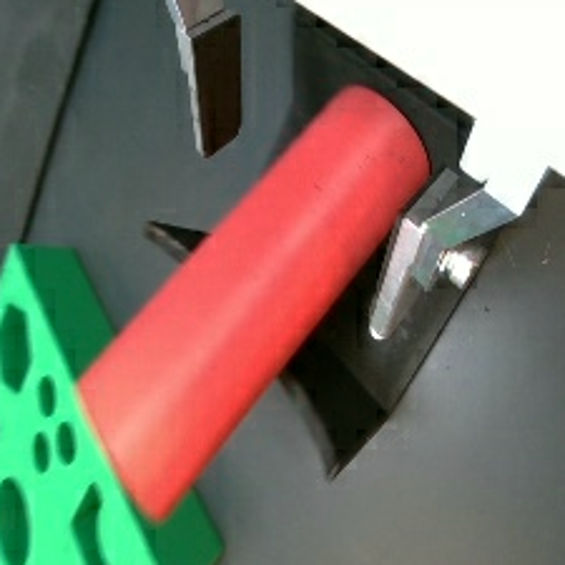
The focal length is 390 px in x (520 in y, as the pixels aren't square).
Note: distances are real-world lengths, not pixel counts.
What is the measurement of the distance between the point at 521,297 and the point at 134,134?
10.56 inches

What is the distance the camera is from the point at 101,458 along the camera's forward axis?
238 mm

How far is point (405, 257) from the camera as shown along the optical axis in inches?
4.58

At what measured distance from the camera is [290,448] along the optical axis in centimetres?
23.0

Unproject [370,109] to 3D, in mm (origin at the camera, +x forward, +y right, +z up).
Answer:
(168, 37, 55)

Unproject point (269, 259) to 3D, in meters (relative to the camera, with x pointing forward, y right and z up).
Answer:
(0.148, -0.005, 0.006)

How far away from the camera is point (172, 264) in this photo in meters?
0.278

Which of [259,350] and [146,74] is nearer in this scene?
[259,350]

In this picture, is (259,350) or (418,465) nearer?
(259,350)

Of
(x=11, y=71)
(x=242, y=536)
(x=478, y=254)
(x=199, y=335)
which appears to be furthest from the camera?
(x=11, y=71)

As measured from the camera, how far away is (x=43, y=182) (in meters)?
0.359

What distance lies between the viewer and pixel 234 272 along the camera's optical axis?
0.146m

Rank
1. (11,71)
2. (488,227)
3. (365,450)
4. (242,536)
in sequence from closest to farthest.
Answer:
(488,227), (365,450), (242,536), (11,71)

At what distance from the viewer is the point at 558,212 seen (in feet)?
0.556

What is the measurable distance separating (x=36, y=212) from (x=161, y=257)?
17.2cm

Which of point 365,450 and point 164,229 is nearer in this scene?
point 164,229

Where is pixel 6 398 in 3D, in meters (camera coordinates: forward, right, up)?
(0.296, -0.216, -0.068)

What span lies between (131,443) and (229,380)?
0.036 m

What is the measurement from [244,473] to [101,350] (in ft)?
0.427

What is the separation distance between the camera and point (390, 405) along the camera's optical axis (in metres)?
0.196

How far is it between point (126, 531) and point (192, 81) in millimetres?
192

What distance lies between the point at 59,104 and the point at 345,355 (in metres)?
0.300

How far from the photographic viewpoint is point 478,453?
18.2cm
